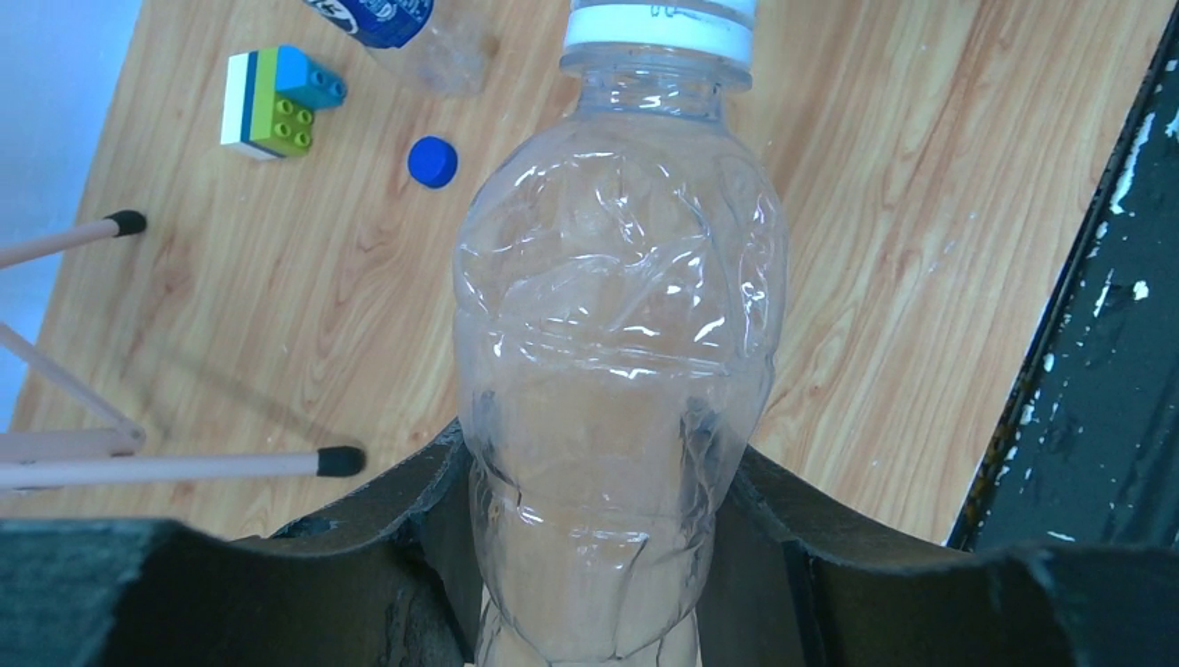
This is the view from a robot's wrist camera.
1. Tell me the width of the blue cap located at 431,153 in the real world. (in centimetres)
3.1
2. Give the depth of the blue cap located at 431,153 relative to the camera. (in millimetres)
366
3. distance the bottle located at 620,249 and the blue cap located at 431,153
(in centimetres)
31.5
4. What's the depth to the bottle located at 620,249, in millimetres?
87
